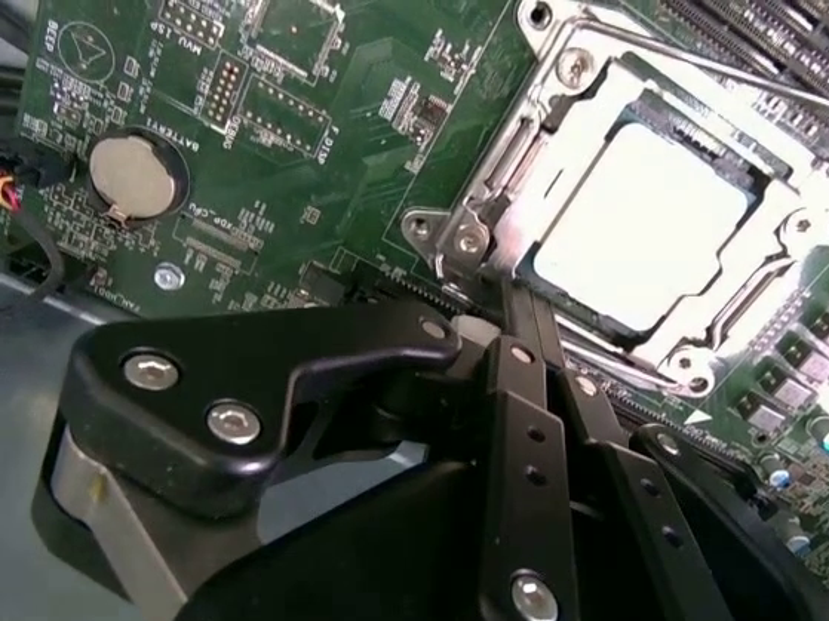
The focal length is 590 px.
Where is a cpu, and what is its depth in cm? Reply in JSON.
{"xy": [645, 223], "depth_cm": 14.3}
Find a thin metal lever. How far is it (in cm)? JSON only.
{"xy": [801, 92], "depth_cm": 13.5}
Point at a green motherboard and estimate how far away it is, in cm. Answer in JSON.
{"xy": [298, 194], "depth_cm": 14.8}
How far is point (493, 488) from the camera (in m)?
0.077
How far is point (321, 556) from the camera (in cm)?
6.5
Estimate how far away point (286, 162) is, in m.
0.144
